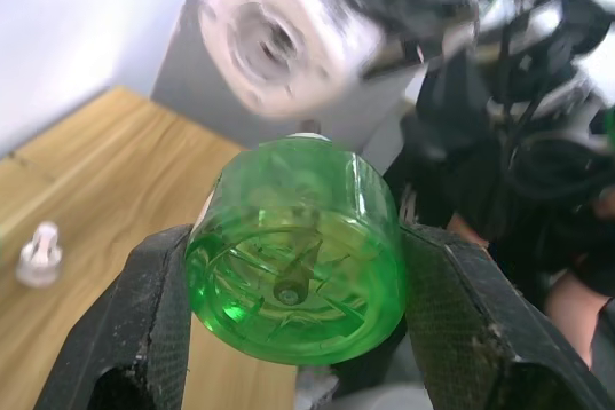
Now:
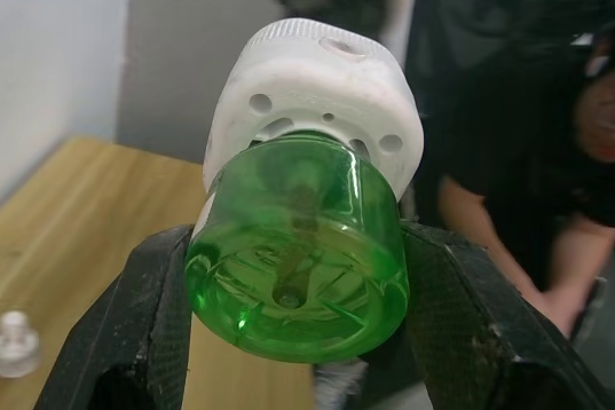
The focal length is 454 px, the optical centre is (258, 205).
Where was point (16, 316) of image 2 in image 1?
[49, 228]
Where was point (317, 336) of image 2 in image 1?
moved
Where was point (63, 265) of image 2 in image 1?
[92, 198]
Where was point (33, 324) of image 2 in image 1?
[59, 242]
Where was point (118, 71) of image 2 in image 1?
[169, 37]
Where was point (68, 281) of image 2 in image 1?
[94, 213]
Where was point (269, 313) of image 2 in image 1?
moved
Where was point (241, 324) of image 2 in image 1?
moved
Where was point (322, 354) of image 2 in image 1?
on the gripper
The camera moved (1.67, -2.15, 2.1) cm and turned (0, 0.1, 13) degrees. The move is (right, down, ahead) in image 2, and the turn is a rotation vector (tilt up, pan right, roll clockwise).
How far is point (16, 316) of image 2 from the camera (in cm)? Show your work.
Same point in image 1: (49, 228)
Lens distortion: small
Without the rotation = (49, 228) rotated by (0, -0.1, -13) degrees = (59, 275)
Disparity in x = 59 - 16 = 43 px
Pixels from centre = 59 - 258 = -199 px
Depth = (focal length * move right - pixels from centre * move ahead) / disparity = (454 * 1.67 - (-199) * 2.1) / 43 = (758.18 - (-417.9)) / 43 = 1176.08 / 43 = 27.4 cm
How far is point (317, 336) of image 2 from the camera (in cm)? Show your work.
Same point in image 1: it moved, so can't triangulate
Estimated depth ~ 8.8 cm
